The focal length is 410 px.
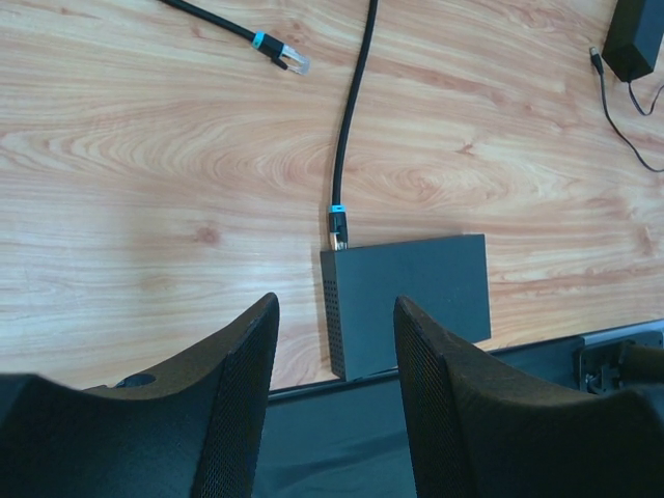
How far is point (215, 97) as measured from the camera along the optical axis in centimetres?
28.3

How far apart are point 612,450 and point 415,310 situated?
0.093m

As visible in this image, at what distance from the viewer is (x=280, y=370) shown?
0.306 metres

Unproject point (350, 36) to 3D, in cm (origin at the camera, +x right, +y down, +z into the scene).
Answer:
(0.9, -17.9, 33.5)

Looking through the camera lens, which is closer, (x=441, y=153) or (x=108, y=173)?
(x=108, y=173)

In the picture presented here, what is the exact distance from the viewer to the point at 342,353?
30.4 cm

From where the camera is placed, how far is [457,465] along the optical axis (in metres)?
0.073

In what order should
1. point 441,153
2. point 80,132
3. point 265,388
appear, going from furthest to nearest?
1. point 441,153
2. point 80,132
3. point 265,388

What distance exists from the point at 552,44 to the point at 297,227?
0.385 m

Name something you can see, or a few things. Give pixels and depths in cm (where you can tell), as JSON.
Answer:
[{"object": "power adapter", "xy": [635, 36], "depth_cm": 48.1}, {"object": "blue band", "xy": [337, 209]}]

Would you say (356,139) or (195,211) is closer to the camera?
(195,211)

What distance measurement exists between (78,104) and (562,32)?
1.667 feet

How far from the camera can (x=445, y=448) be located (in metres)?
0.081

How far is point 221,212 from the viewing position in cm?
28.5

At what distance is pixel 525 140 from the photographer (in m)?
0.438

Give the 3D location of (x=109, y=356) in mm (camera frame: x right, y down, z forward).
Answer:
(-144, 66, 252)

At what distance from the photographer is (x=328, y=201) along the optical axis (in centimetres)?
32.5

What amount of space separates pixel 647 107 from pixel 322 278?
55.4 centimetres
